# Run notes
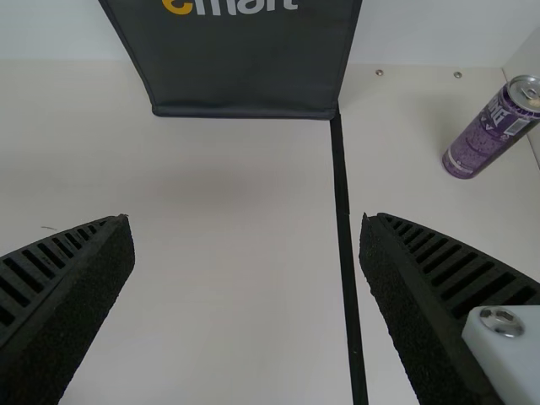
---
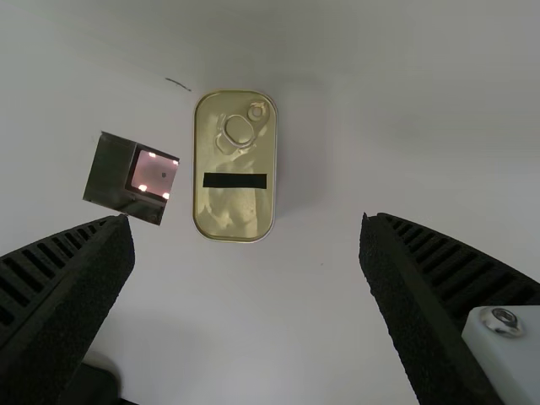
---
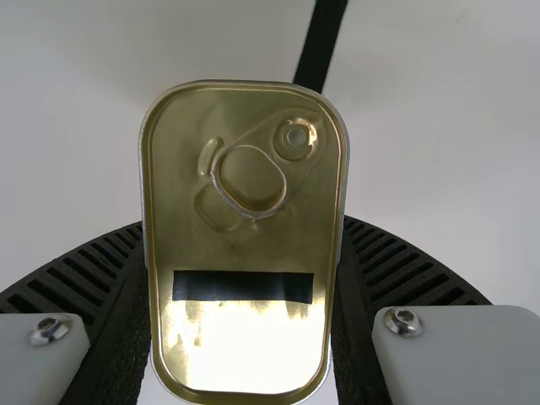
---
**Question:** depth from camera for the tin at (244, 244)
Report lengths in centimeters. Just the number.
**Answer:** 9.0

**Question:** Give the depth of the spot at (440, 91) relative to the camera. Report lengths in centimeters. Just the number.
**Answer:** 21.2

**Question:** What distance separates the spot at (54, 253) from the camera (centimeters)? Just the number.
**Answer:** 21.7

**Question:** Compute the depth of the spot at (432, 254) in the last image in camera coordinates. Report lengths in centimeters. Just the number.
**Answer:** 23.7

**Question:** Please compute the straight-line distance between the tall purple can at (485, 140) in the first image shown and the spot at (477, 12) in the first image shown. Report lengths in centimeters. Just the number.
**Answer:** 24.3

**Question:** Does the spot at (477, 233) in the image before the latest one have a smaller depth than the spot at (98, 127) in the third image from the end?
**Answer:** yes

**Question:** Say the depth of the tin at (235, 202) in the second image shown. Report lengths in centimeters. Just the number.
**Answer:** 22.0

